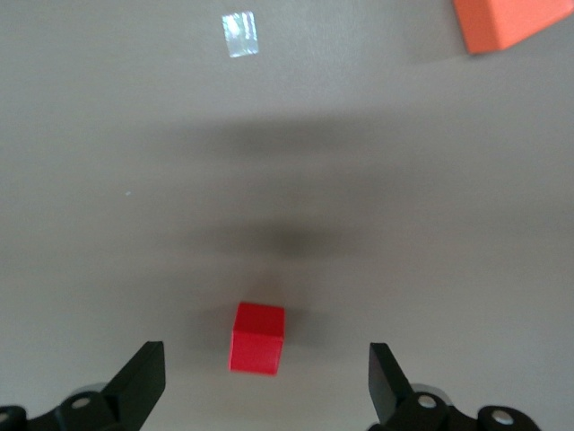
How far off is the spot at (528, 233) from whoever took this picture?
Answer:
approx. 13.3 inches
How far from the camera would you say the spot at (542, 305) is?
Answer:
approx. 14.5 inches
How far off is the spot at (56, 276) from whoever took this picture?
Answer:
approx. 13.8 inches
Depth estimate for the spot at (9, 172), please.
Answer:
approx. 12.2 inches
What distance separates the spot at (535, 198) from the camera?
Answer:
approx. 12.7 inches
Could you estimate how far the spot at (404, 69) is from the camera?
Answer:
approx. 11.0 inches
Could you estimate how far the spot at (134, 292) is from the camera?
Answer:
approx. 14.2 inches
